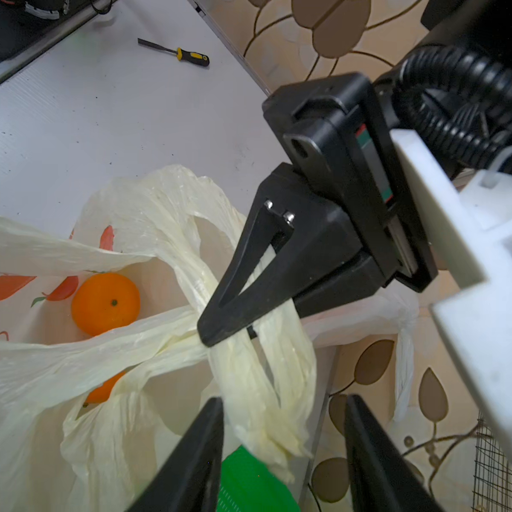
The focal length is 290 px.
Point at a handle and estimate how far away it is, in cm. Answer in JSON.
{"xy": [193, 57], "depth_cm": 54.3}
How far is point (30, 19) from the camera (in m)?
0.382
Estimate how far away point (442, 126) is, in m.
0.095
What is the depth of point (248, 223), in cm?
13.9
